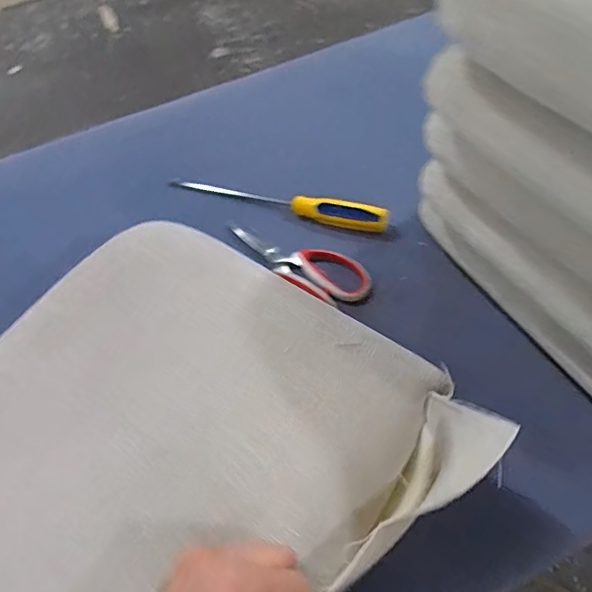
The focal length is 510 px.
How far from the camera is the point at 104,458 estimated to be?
39.7 centimetres

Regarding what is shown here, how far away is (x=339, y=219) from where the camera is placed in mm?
596

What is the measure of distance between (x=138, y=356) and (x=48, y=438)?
94mm

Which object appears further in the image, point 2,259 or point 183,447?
point 2,259

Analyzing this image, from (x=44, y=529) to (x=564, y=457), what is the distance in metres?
0.445

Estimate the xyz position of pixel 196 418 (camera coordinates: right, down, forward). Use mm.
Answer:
(-80, 98, 403)

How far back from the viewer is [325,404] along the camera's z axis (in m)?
0.392

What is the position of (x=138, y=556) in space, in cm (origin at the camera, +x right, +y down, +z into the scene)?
(-11.0, 18.1, 35.1)

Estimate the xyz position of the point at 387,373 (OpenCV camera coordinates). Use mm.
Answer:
(72, 61, 400)

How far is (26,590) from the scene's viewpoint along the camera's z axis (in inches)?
13.60

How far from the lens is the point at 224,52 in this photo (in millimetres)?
2369

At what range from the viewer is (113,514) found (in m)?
0.371

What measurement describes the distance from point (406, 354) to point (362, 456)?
0.088 meters

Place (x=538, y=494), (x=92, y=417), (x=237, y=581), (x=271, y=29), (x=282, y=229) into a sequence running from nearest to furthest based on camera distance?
(x=237, y=581) < (x=92, y=417) < (x=538, y=494) < (x=282, y=229) < (x=271, y=29)

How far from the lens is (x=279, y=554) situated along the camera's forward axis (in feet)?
1.052

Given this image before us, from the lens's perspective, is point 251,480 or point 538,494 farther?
point 538,494

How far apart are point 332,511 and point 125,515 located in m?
0.152

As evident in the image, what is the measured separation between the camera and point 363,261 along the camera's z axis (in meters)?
0.572

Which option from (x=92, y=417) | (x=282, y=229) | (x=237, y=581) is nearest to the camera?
(x=237, y=581)

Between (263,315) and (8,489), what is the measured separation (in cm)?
24.0

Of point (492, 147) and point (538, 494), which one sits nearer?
point (492, 147)

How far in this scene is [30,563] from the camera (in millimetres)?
356

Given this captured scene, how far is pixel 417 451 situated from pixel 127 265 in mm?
310
